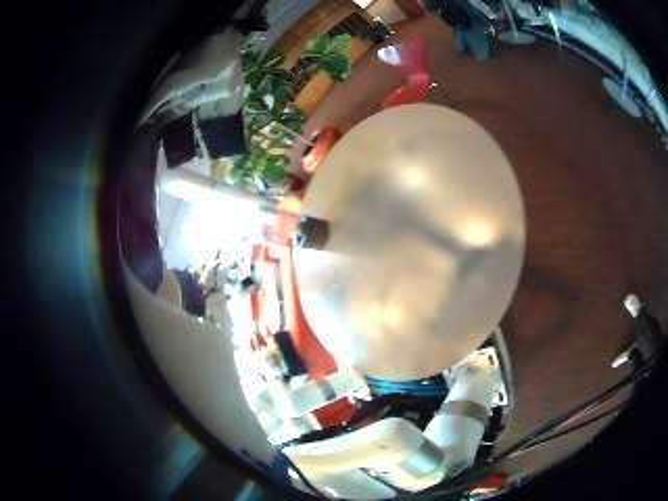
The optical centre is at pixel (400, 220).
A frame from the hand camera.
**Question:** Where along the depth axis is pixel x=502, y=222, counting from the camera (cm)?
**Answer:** The camera sees pixel x=502, y=222 at a depth of 25.0 centimeters.

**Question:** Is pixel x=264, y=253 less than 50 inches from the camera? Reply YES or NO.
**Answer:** NO

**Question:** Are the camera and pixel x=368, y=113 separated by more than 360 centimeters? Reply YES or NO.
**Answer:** NO

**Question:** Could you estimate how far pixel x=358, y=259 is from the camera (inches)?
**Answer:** The depth of pixel x=358, y=259 is 16.7 inches.

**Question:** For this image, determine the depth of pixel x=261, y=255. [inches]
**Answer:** In this image, the depth of pixel x=261, y=255 is roughly 88.5 inches.

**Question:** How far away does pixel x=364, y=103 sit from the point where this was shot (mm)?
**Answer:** The estimated depth of pixel x=364, y=103 from the camera is 2204 millimeters.

